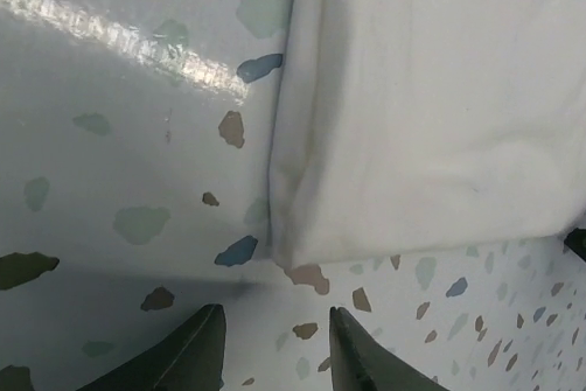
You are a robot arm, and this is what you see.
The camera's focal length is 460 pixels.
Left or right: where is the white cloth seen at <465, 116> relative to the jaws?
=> Easy: right.
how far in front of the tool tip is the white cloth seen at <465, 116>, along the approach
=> Looks like 3.0 inches.
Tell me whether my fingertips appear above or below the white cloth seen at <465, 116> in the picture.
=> The fingertips appear below the white cloth seen at <465, 116> in the picture.
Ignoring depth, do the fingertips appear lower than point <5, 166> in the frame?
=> Yes.
